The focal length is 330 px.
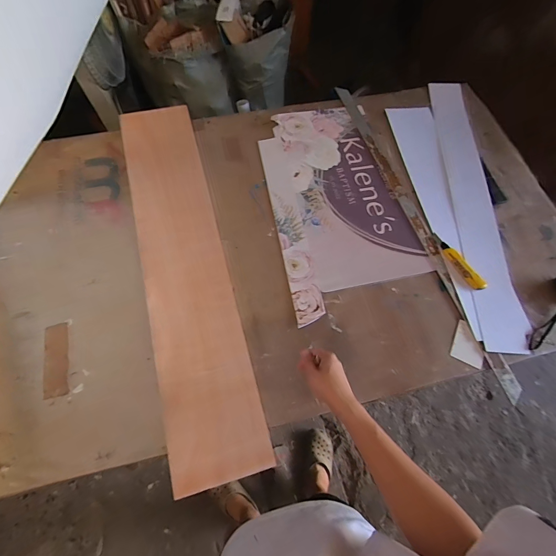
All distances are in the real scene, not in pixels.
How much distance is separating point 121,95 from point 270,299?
1.210 m

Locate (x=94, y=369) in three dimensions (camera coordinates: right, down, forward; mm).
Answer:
(-401, 200, 711)

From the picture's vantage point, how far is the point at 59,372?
0.701 metres

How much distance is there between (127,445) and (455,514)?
57.9 centimetres

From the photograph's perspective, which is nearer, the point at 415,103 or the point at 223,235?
the point at 223,235

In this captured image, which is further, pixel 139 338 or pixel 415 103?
pixel 415 103

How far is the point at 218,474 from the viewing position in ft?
1.993

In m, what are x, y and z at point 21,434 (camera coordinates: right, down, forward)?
(-0.515, 0.315, 0.654)

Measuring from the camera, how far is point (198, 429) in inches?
25.54

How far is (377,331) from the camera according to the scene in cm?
76.2

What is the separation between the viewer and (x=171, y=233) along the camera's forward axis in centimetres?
82.6

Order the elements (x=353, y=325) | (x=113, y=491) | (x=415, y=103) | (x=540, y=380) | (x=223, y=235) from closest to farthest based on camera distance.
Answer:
1. (x=353, y=325)
2. (x=223, y=235)
3. (x=415, y=103)
4. (x=113, y=491)
5. (x=540, y=380)

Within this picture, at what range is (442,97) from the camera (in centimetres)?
109.4

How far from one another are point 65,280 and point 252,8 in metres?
1.408

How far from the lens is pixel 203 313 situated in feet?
2.471

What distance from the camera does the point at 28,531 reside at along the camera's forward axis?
1.171 m

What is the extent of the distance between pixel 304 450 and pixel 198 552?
1.713ft

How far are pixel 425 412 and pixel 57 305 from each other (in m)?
1.429

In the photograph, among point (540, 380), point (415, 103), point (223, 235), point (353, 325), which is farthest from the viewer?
point (540, 380)

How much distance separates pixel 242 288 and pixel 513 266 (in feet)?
2.492

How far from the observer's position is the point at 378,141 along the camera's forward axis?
3.282 ft

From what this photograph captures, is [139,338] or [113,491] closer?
[139,338]

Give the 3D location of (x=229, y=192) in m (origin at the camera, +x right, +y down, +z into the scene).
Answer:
(-0.135, -0.236, 0.902)
